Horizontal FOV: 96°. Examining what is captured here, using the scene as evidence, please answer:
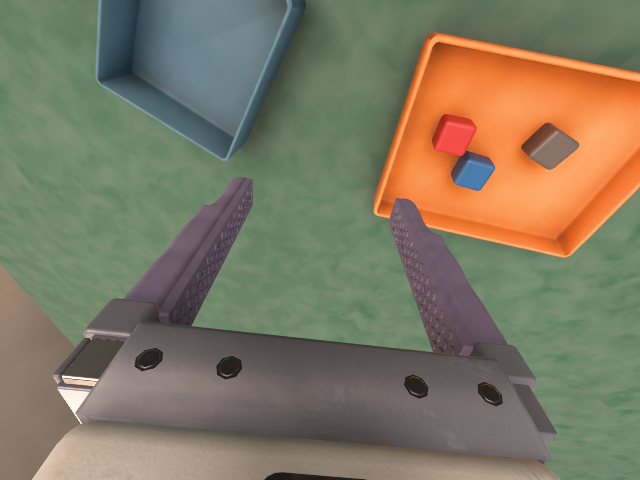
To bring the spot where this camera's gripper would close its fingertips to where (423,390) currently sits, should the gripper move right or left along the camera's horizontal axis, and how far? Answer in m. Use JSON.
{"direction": "right", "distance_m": 0.018}

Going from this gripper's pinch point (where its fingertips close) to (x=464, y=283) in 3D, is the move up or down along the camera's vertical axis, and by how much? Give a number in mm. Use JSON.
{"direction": "down", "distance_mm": 38}

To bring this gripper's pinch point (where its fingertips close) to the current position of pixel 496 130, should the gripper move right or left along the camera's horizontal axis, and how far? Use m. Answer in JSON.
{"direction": "right", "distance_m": 0.198}

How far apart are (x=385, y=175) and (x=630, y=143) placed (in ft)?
0.853

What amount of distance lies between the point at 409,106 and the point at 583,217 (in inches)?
10.62

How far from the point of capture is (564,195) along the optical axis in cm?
35.7

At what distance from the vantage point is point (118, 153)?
0.441 m

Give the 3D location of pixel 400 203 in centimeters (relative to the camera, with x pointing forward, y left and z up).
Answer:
(15.7, -4.4, 2.0)

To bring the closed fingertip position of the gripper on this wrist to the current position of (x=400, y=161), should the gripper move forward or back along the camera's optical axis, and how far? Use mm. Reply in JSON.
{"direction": "forward", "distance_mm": 200}

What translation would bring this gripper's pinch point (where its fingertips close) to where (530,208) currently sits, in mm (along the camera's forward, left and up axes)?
(209, -274, 19)

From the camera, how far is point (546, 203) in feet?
1.205

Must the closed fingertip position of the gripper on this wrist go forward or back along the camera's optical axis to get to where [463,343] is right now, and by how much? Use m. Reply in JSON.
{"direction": "back", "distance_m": 0.085}

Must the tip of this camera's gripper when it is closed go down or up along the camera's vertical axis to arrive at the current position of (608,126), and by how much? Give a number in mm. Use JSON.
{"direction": "up", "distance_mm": 98}

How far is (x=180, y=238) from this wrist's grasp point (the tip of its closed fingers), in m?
0.084

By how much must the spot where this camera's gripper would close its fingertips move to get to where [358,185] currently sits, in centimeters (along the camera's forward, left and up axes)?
(23.7, -5.2, 5.4)

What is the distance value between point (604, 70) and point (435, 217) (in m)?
0.205

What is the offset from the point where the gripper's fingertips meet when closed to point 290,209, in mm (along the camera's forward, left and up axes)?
(284, 48, 26)

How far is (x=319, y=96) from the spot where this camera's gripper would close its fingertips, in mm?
227

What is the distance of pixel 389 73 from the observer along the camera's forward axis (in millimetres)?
312

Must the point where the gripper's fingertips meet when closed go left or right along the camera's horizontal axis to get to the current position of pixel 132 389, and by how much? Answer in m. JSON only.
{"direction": "left", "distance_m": 0.034}
